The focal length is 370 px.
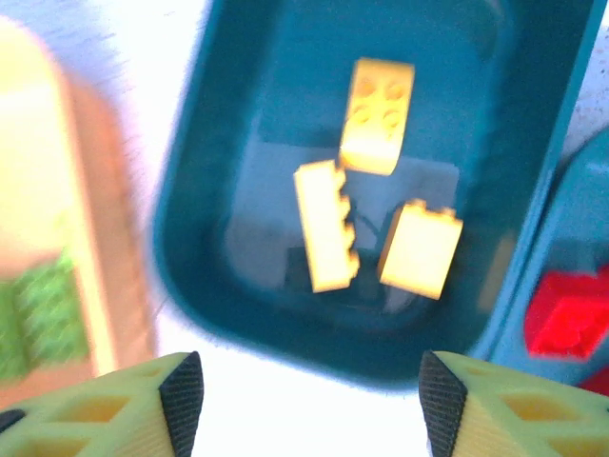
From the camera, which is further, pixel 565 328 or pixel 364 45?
pixel 364 45

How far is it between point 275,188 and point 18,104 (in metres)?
0.180

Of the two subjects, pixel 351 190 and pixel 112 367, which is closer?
pixel 112 367

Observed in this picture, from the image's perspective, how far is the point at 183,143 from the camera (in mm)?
174

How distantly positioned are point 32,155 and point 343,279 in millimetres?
220

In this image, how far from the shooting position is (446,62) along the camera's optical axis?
0.721ft

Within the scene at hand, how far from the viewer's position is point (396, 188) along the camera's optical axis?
0.225 metres

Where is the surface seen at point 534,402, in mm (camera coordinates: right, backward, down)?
(43, -69, 32)

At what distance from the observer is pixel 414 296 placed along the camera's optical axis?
8.83 inches

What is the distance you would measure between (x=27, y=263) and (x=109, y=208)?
95 millimetres

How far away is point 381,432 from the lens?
233 mm

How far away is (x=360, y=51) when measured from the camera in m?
0.224

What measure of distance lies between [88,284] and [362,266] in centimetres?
14.8

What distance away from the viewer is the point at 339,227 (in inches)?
7.74

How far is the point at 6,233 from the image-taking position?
0.813ft

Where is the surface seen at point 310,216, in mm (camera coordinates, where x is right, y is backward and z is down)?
(3, -198, -8)

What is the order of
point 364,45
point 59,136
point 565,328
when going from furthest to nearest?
point 364,45 > point 565,328 > point 59,136

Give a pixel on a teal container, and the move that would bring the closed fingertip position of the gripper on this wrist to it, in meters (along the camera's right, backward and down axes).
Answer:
(189, 189), offset (-0.061, -0.098, -0.056)
